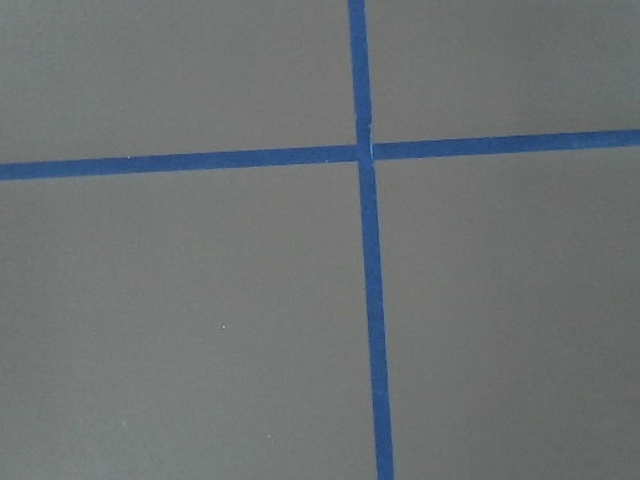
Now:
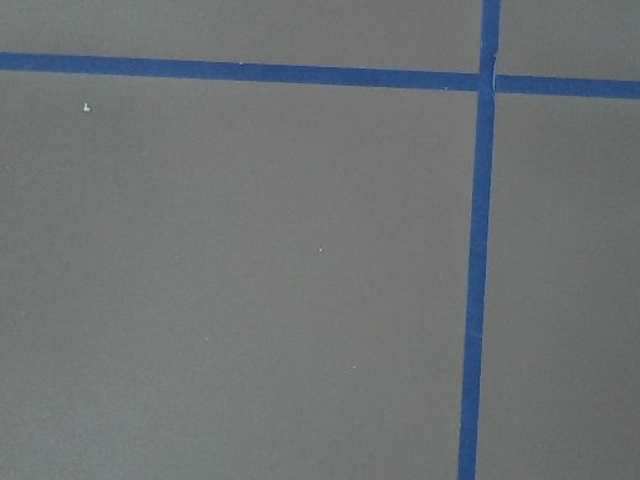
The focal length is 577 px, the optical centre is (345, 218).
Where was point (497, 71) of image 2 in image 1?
[374, 140]
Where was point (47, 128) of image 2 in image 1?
out of view
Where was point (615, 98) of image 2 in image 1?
[489, 154]
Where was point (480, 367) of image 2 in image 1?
[389, 425]
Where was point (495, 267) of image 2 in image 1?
[392, 327]
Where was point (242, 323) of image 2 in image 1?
[156, 406]
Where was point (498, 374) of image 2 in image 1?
[408, 430]
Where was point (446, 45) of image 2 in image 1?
[323, 120]
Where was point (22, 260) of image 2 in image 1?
out of view
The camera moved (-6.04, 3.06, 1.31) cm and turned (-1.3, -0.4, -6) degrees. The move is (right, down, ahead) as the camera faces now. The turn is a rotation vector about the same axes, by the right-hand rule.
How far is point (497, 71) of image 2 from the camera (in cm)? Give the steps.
Match in image 1: (374, 140)
Lens distortion: small
With the camera's turn undone = (374, 140) rotated by (1.3, 0.4, 6) degrees = (387, 130)
Parallax in x = 387 - 497 = -110 px
Pixels from centre = 387 - 345 = 42 px
Depth = (focal length * move right - pixels from centre * move ahead) / parallax = (577 * (-6.04) - 42 * 1.31) / (-110) = (-3485.08 - 55.02) / (-110) = -3540.1 / (-110) = 32.2 cm
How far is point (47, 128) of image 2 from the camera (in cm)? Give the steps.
Match in image 1: out of view, so can't triangulate
Depth ≈ 32.7 cm
